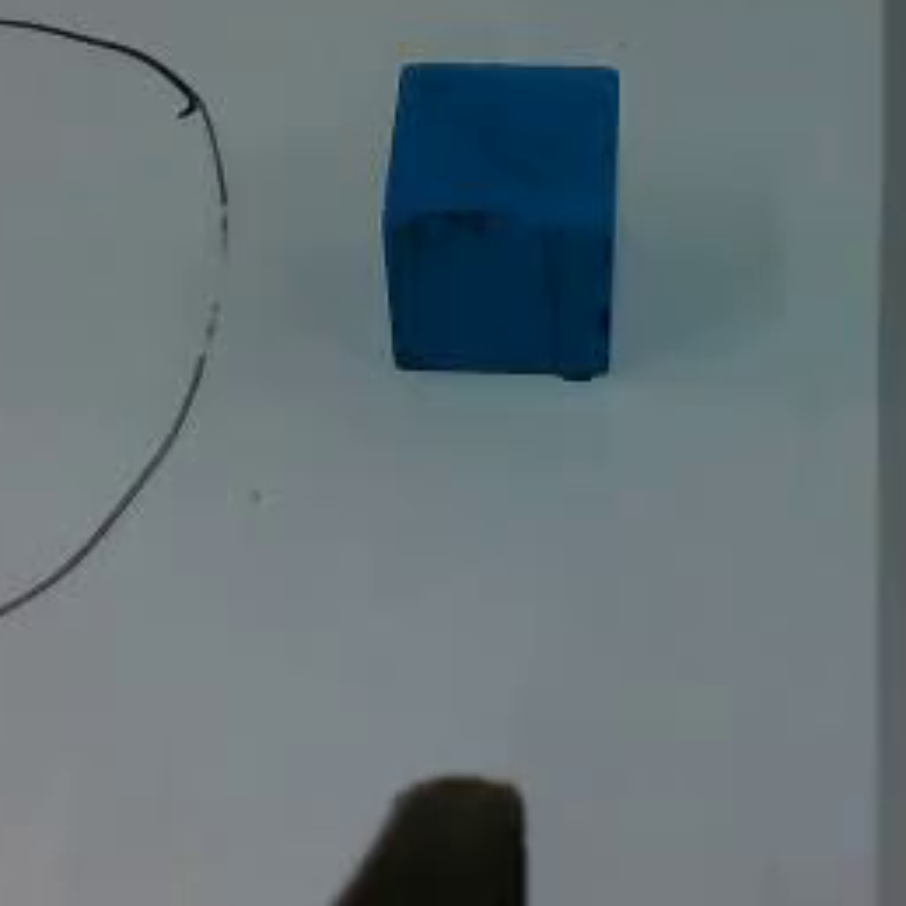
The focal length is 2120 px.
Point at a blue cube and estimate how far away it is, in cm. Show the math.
Location: (505, 152)
Edges: (495, 373), (505, 69)
Span in pixels = sqrt((505 - 495)**2 + (373 - 69)**2) = 304 px
Physical span ~ 6.8 cm
Depth = focal length * physical span / span in pixels = 2120 * 6.8 / 304 = 47.4 cm
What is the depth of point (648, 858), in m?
0.406
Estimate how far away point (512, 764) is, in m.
0.420
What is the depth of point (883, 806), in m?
0.412
